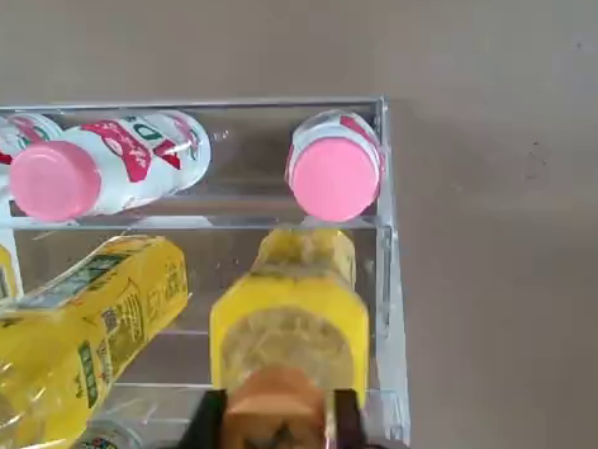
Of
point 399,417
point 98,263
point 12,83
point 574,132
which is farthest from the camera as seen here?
point 12,83

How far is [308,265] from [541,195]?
0.29 m

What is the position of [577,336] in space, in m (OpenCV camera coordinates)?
(0.256, 0.103, 0.440)

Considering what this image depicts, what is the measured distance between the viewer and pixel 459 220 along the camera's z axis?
426mm

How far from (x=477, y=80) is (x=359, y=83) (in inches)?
3.78

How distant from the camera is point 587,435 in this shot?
1.516ft

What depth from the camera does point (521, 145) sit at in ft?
1.34

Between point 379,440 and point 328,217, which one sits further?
point 328,217

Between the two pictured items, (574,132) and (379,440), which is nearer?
(379,440)

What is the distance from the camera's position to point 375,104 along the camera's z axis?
406 mm

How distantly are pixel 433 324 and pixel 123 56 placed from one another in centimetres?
36.2

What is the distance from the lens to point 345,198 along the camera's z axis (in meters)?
0.23

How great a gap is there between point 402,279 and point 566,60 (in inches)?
8.87

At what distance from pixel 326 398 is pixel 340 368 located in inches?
0.75

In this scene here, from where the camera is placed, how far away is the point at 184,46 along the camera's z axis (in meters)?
0.41

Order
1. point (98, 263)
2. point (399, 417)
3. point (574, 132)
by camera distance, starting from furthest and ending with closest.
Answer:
point (574, 132) > point (98, 263) > point (399, 417)

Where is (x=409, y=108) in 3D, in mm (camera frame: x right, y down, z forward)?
(93, -97, 409)

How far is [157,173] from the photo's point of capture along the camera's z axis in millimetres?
316

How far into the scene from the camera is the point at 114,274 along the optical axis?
284 mm

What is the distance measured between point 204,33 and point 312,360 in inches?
13.21

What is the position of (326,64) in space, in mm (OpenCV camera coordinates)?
(23, -132, 407)

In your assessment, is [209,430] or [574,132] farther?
[574,132]

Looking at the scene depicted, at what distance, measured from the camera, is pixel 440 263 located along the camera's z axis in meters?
0.44
